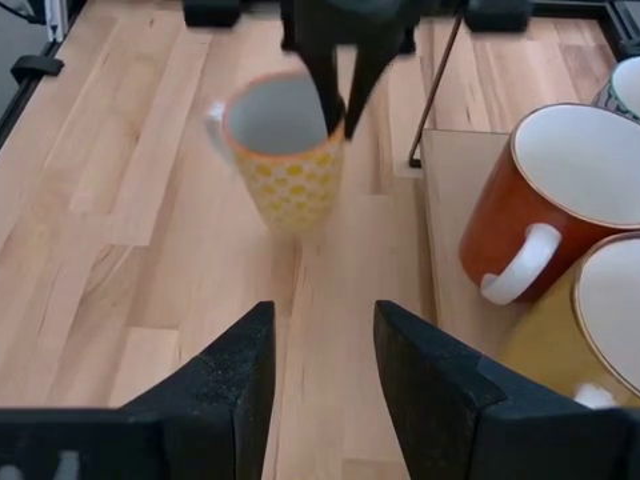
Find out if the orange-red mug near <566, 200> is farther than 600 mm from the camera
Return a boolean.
false
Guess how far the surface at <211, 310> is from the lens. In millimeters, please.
I'd estimate 366 mm.
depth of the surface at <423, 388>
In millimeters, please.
78 mm.
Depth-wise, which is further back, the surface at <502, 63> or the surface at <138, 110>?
The surface at <502, 63> is deeper.
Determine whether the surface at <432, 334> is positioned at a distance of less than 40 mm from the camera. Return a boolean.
false
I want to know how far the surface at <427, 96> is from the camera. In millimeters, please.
Its depth is about 528 mm.
